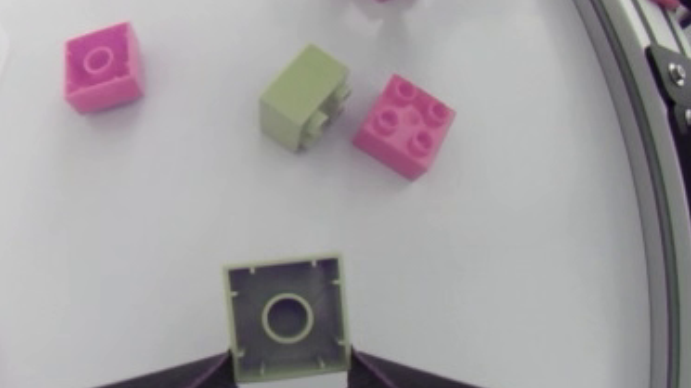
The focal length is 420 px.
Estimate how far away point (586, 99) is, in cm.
19.0
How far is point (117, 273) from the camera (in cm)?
16.2
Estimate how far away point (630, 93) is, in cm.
17.4
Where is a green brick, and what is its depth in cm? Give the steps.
Location: (285, 320)
Edges: (280, 263), (293, 378)
Size in pixels = sqrt((293 - 280)^2 + (378 - 263)^2) = 116 px
True size: about 3.0 cm
Distance from the camera = focal length * true size / size in pixels = 420 * 3.0 / 116 = 10.9 cm
